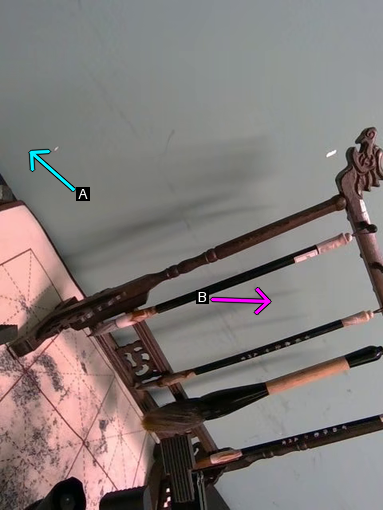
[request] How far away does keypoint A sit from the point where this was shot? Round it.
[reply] about 14 inches
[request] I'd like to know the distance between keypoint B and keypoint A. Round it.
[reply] about 13 inches
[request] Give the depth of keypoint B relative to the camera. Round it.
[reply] about 15 inches
